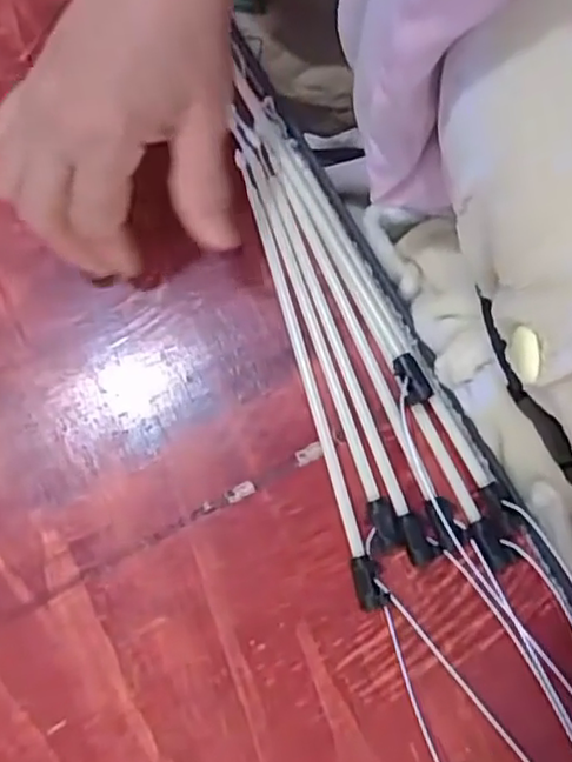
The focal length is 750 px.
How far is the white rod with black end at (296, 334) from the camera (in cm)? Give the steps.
Endpoints: (250, 162), (374, 609)
True size: about 22.0 cm
Apparent size = sqrt((374 - 250)^2 + (609 - 162)^2) = 464 px
Depth = focal length * true size / apparent size = 750 * 22.0 / 464 = 35.6 cm
